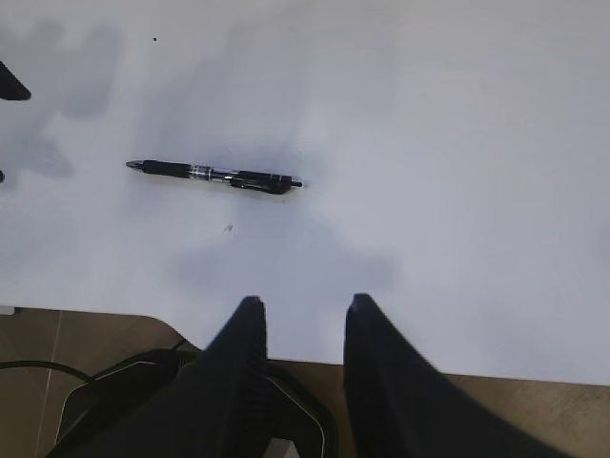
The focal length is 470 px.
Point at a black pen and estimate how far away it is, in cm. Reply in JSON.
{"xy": [270, 183], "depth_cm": 37.3}
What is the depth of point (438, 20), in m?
0.41
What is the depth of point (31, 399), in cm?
113.1
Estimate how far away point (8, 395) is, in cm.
114.1
